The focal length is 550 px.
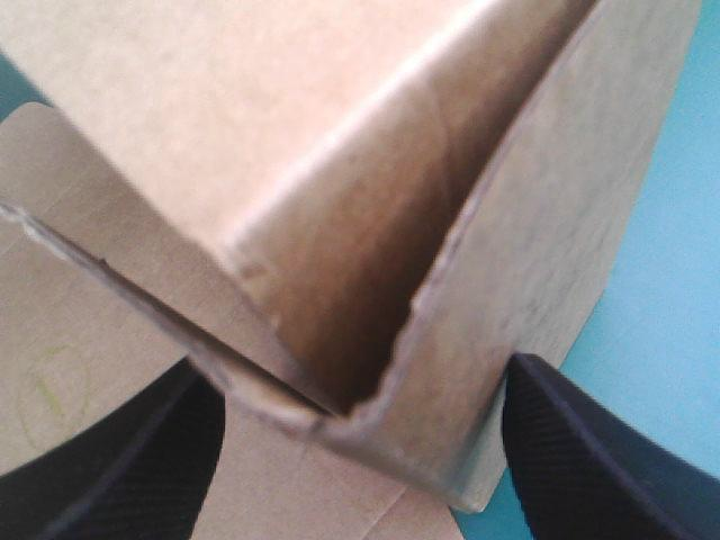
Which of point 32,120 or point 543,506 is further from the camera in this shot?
point 32,120

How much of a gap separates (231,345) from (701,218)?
0.210m

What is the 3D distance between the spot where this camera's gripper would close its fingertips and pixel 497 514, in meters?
0.115

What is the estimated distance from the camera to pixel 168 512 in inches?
3.59

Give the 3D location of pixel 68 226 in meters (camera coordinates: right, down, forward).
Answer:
(-0.172, -0.010, 0.331)

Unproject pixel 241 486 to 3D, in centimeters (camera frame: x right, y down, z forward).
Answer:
(-4.9, 10.2, 23.5)

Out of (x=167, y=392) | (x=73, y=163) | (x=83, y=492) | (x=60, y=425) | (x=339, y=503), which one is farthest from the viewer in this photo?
(x=73, y=163)

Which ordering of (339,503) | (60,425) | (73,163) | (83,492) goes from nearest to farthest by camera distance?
(83,492) < (339,503) < (60,425) < (73,163)

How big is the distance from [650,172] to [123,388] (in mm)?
261

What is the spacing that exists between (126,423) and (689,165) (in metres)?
0.232

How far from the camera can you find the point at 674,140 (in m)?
0.237

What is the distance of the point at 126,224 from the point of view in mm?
317

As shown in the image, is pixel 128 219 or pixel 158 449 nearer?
pixel 158 449

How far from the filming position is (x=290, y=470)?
0.231 meters

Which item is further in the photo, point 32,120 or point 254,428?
point 32,120

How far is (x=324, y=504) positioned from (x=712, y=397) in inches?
5.87

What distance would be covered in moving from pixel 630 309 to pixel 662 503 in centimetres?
16.4

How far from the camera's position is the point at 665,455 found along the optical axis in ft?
0.267

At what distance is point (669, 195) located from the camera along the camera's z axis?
0.750 ft

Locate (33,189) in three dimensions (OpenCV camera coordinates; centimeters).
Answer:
(-20.5, -3.4, 35.2)

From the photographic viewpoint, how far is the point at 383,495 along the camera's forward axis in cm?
21.7

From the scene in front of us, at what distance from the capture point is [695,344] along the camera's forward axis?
20.6cm

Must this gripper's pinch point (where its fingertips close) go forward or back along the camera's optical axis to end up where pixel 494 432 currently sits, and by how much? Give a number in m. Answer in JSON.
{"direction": "forward", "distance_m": 0.025}

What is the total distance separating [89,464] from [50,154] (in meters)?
0.339

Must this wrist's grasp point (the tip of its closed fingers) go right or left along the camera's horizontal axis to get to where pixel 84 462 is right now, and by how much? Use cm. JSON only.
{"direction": "left", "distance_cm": 3.8}

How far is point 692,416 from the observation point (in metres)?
0.198

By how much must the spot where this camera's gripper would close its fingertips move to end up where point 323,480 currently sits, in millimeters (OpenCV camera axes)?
(-16, 64, 103)
